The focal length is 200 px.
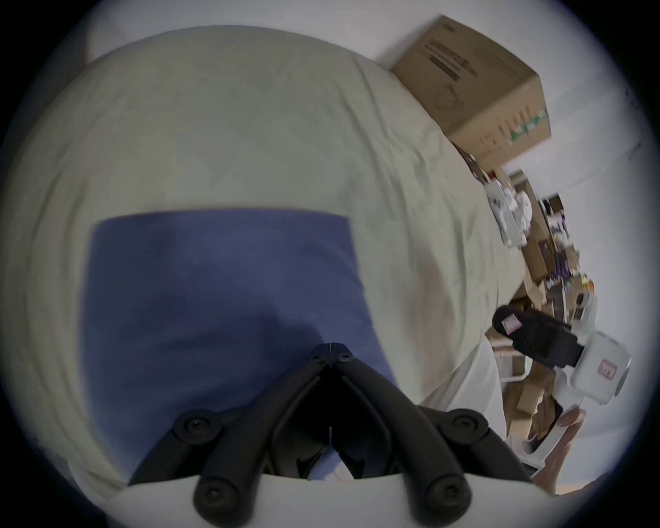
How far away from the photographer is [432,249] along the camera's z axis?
0.250 meters

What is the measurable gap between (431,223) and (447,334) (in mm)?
163

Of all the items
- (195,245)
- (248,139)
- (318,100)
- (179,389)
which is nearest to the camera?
(179,389)

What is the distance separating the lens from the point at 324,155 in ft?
0.680

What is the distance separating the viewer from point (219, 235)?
13.3 centimetres

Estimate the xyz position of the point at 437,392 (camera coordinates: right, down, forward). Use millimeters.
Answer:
(170, 203, 236)

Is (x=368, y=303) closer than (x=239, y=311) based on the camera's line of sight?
No

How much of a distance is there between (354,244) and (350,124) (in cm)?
20.9

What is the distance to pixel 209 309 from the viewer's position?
11.6 centimetres

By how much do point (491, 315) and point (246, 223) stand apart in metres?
0.461

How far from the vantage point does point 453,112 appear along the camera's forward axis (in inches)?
19.04

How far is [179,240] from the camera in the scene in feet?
0.384

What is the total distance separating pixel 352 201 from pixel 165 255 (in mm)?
183

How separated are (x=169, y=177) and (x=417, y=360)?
1.018 ft

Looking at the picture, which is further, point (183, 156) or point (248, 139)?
point (248, 139)

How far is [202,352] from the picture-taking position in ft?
0.343

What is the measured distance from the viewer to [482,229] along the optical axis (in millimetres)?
397

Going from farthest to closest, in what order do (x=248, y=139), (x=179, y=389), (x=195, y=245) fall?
(x=248, y=139) → (x=195, y=245) → (x=179, y=389)

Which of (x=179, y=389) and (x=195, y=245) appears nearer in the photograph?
(x=179, y=389)

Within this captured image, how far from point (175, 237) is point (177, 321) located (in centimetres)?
6.2

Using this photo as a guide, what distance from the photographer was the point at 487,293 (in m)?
0.319

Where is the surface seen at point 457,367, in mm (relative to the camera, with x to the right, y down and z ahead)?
(187, 151, 222)

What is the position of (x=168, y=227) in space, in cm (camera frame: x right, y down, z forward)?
(-12.4, -2.8, 11.5)
